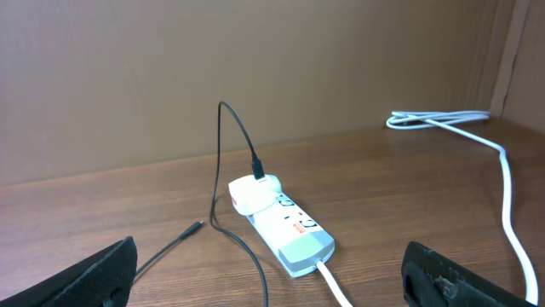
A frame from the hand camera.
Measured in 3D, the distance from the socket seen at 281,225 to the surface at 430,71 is 501 millimetres.
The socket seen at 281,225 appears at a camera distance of 347 millimetres.
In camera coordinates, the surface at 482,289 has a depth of 62 millimetres.
